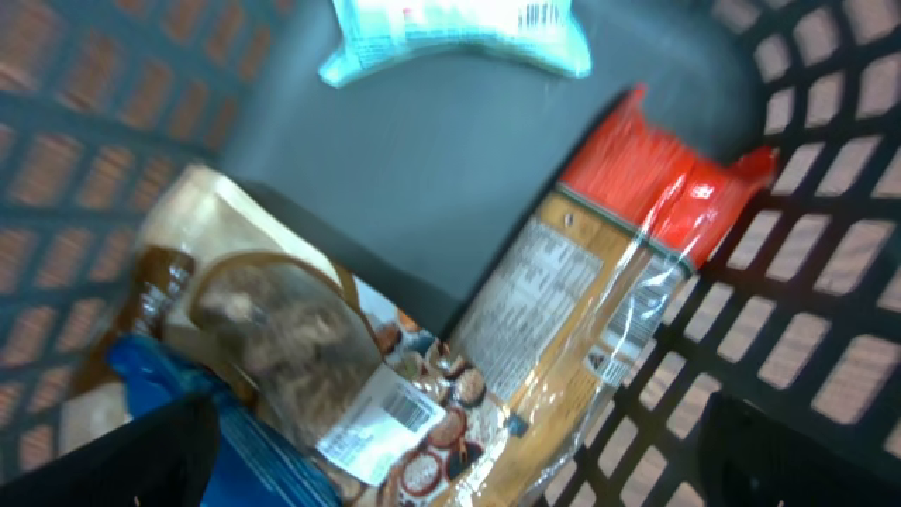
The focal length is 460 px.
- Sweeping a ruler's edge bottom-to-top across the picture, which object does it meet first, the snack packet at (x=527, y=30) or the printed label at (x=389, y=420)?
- the printed label
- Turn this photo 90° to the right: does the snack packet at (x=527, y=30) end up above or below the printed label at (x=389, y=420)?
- below
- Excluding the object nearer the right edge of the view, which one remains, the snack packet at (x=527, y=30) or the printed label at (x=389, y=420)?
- the printed label
